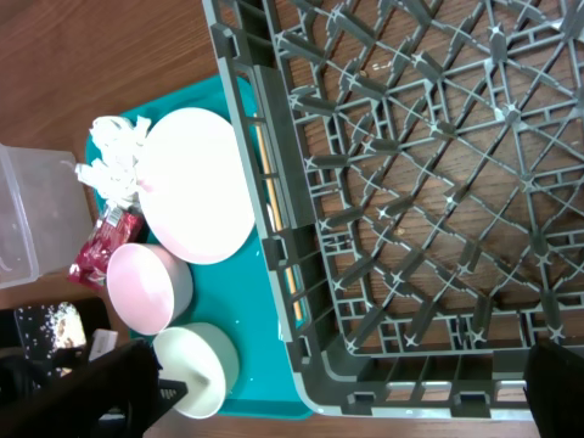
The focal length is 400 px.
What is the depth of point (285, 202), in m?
0.379
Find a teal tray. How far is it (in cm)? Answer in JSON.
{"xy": [231, 304], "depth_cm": 49.7}
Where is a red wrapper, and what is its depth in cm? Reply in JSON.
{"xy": [118, 224], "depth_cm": 51.4}
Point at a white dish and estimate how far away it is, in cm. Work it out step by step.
Location: (194, 194)
Opposite edges: (174, 112), (210, 263)
Size in the image = sqrt((210 - 174)^2 + (263 - 112)^2) = 155 px
Actual size: about 18.4 cm
Depth = focal length * actual size / size in the image = 400 * 18.4 / 155 = 47.5 cm
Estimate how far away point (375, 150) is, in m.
0.357
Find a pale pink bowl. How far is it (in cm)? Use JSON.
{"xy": [147, 275], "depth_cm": 49.2}
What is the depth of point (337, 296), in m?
0.414
